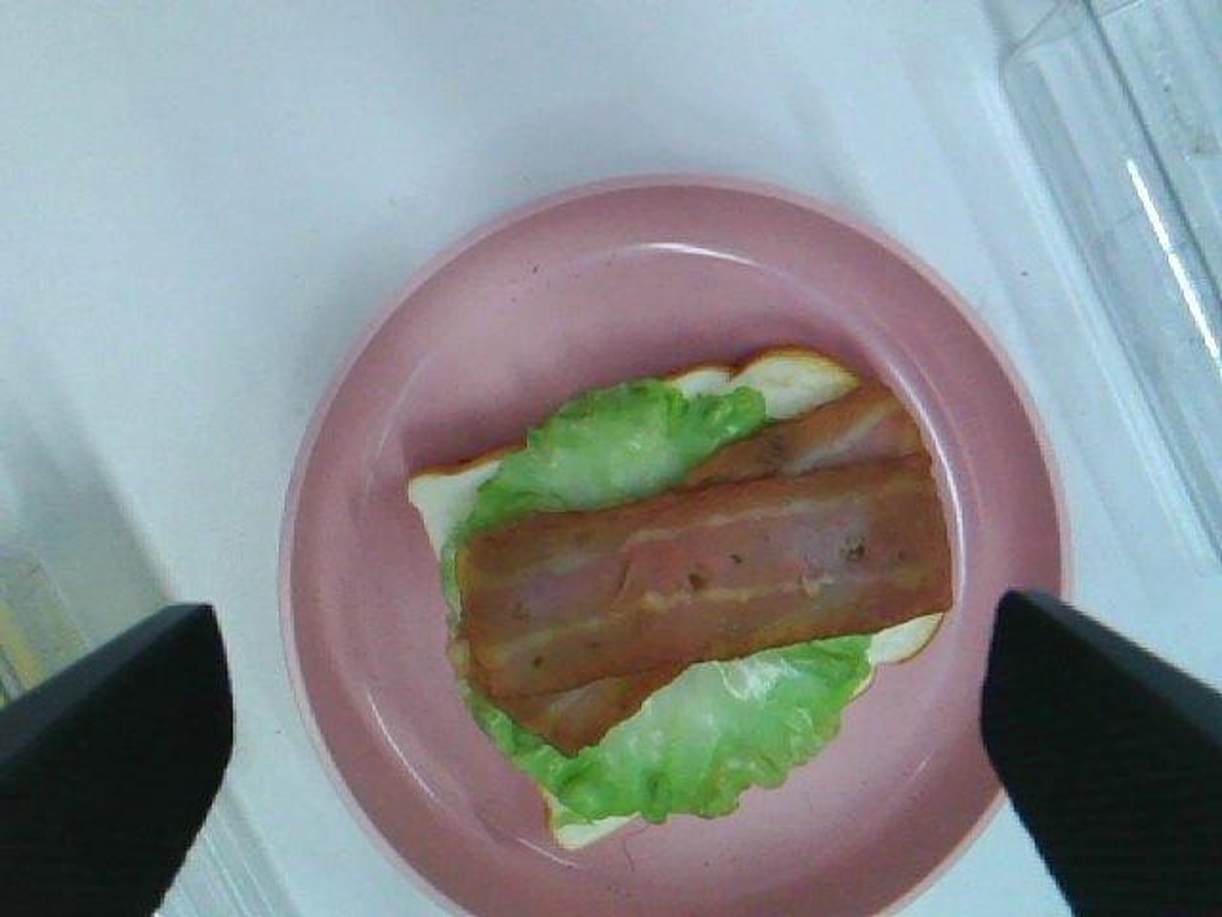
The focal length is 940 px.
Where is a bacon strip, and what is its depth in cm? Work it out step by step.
Location: (715, 572)
Endpoints: (463, 617), (943, 534)
Apparent span = √((943 − 463)² + (617 − 534)²) = 487 px
True span ≈ 12.6 cm
Depth = focal length × true span ÷ apparent span = 940 × 12.6 ÷ 487 = 24.3 cm
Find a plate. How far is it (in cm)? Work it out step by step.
Location: (634, 277)
Endpoints: (283, 546), (1066, 546)
Apparent span = 1066 − 283 = 783 px
True span ≈ 20.5 cm
Depth = focal length × true span ÷ apparent span = 940 × 20.5 ÷ 783 = 24.6 cm
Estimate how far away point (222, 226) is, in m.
0.266
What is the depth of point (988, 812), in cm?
25.4
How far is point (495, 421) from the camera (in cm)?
26.8
